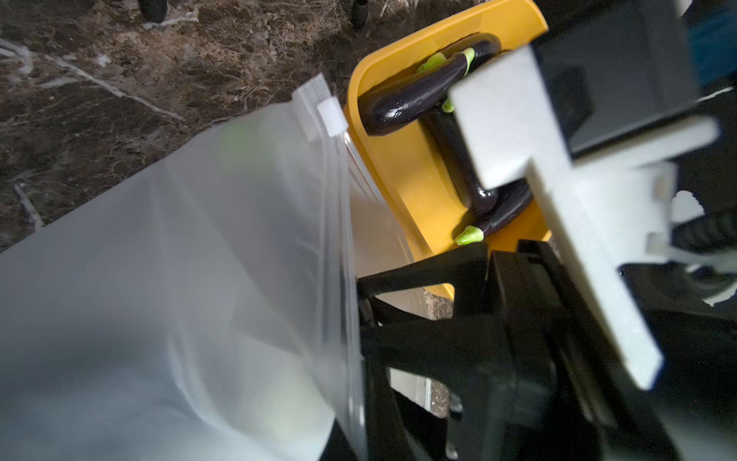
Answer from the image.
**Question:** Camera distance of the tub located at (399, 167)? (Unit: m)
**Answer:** 0.302 m

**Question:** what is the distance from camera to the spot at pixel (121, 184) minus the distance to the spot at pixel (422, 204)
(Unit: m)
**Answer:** -0.129 m

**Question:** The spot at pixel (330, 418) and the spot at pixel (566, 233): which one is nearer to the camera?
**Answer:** the spot at pixel (566, 233)

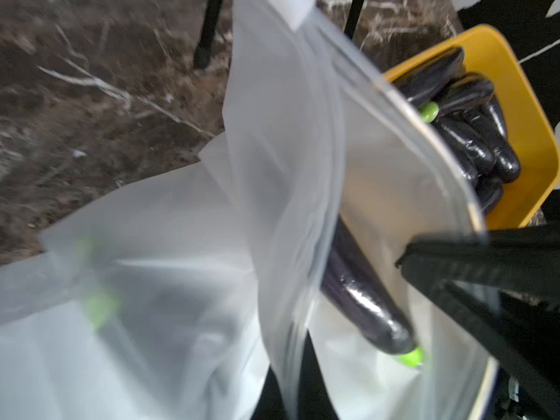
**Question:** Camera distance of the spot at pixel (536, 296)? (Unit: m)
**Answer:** 0.063 m

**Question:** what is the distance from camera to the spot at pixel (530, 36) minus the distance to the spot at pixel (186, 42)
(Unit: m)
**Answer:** 0.136 m

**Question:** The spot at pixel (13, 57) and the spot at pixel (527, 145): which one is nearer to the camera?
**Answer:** the spot at pixel (13, 57)

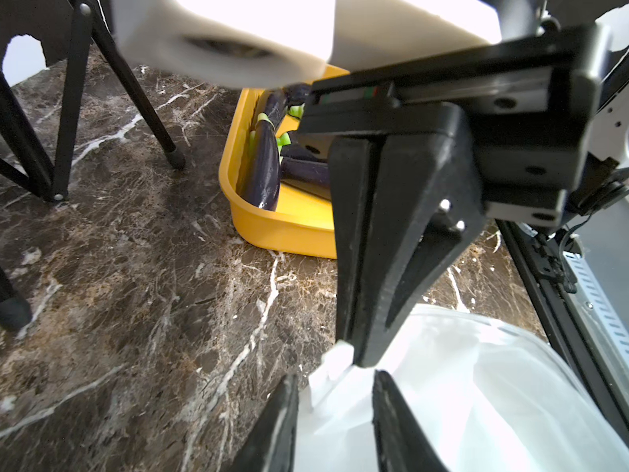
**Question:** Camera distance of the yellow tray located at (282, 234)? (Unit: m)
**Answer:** 0.260 m

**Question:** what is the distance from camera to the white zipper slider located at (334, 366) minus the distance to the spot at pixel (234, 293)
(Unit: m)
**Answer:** -0.174 m

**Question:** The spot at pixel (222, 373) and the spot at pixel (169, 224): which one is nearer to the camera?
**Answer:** the spot at pixel (222, 373)

